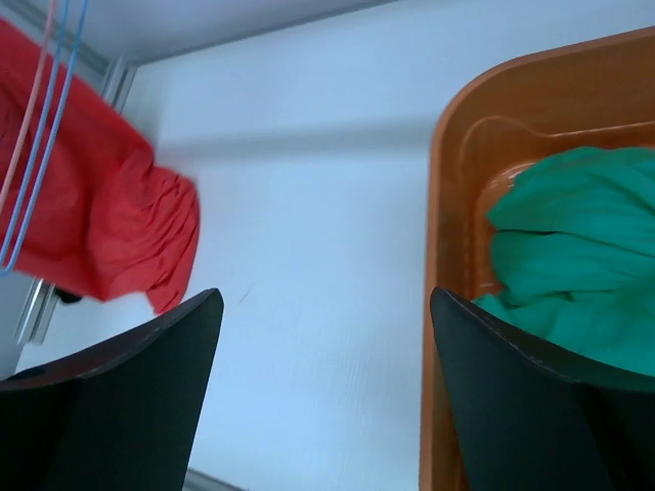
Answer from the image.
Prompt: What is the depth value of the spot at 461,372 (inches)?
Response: 4.6

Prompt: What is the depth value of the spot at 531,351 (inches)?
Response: 3.4

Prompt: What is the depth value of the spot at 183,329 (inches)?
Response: 4.4

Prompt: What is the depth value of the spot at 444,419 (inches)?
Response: 10.7

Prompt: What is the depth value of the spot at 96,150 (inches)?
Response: 26.0

